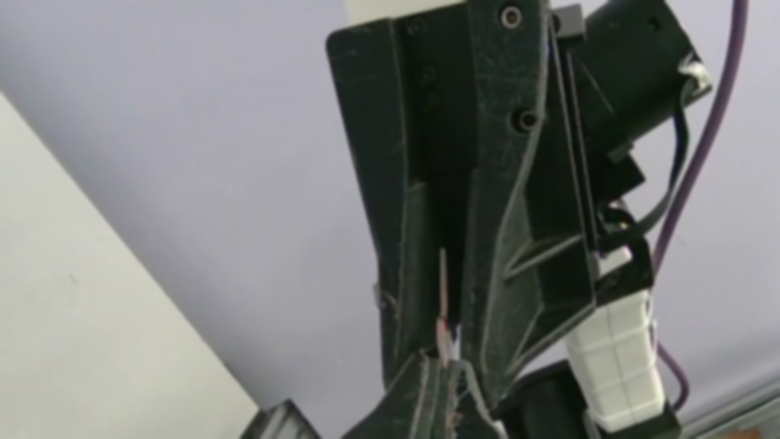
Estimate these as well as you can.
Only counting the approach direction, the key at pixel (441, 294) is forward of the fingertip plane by 3 cm.
